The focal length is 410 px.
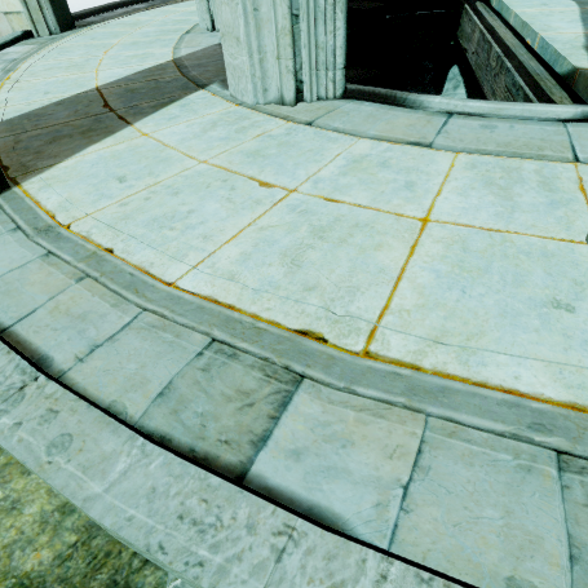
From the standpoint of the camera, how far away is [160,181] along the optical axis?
9.59 feet

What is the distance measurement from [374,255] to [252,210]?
84 cm

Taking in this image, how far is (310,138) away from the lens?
3.31 m

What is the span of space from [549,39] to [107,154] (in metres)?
5.47

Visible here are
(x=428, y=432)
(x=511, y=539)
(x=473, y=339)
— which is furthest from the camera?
(x=473, y=339)

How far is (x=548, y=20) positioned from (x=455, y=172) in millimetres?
5305

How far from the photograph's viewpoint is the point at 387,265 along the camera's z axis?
2.05 meters

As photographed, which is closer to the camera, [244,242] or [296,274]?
[296,274]

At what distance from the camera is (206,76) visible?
4.81 meters

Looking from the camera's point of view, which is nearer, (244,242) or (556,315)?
(556,315)

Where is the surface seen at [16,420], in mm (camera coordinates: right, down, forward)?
(-946, 437, 1405)

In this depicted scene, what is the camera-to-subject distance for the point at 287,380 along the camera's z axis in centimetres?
157

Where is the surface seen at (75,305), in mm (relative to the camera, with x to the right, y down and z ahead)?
(-1037, 64, 1993)

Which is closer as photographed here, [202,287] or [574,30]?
[202,287]

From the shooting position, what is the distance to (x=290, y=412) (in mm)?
1457

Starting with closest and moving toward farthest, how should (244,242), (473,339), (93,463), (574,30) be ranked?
(93,463)
(473,339)
(244,242)
(574,30)

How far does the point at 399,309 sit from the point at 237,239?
3.28 feet

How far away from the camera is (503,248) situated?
2.09m

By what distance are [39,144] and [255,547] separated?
378 cm

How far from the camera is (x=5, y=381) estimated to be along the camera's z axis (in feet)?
5.05

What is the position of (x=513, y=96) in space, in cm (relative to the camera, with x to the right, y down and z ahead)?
(258, -229, 496)

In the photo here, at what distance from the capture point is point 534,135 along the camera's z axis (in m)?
3.08

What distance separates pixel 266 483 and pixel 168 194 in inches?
82.0
